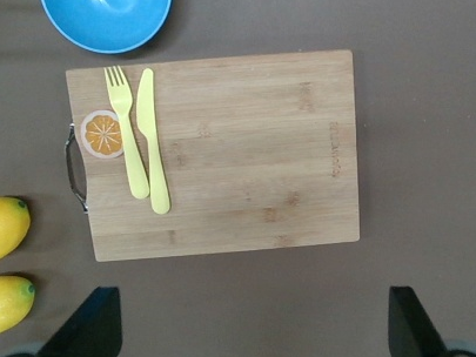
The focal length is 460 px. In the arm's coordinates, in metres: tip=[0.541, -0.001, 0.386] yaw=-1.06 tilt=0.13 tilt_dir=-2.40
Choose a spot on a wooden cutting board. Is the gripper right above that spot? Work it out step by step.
Wooden cutting board: pixel (259, 128)
Going straight down, the gripper lands at: (265, 109)
Offset right in the image ≈ -0.008 m
Offset up in the image ≈ -0.023 m
Image right, in the arm's axes = (cos(yaw), sin(yaw)) = (cos(-1.06), sin(-1.06)) = (0.489, -0.872)
Image up, in the arm's axes = (-sin(yaw), cos(yaw)) = (0.872, 0.489)
Move = offset right · image right + offset up · image up = -0.008 · (0.489, -0.872) + (-0.023) · (0.872, 0.489) = (-0.024, -0.004) m
New position = tip + move = (0.541, -0.001) + (-0.024, -0.004) = (0.517, -0.005) m
Distance to move = √((-0.024)² + (-0.004)²) = 0.024 m
Lined up (within 0.02 m)? 0.024 ≥ 0.02, so no
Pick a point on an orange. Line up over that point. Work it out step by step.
Orange: pixel (101, 134)
Going straight down, the gripper lands at: (265, 109)
Offset right in the image ≈ -0.191 m
Offset up in the image ≈ -0.024 m
Image right, in the arm's axes = (cos(yaw), sin(yaw)) = (cos(-1.06), sin(-1.06)) = (0.489, -0.872)
Image up, in the arm's axes = (-sin(yaw), cos(yaw)) = (0.872, 0.489)
Move = offset right · image right + offset up · image up = -0.191 · (0.489, -0.872) + (-0.024) · (0.872, 0.489) = (-0.114, 0.155) m
New position = tip + move = (0.541, -0.001) + (-0.114, 0.155) = (0.427, 0.154) m
Distance to move = √((-0.114)² + 0.155²) = 0.192 m
Already lined up (within 0.02 m)? 0.192 ≥ 0.02, so no
